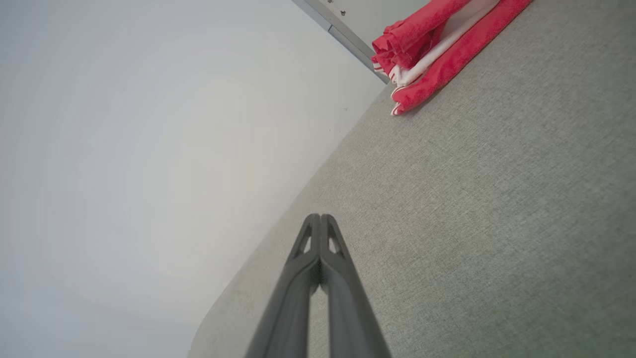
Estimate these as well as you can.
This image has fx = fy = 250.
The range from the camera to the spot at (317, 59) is 52.1 centimeters.
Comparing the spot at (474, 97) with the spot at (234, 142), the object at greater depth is the spot at (234, 142).
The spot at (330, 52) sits 51.7 centimeters from the camera.
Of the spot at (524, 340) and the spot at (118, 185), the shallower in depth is the spot at (524, 340).
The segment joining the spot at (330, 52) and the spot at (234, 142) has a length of 30.2 centimeters.
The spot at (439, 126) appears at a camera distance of 21.4 centimeters.
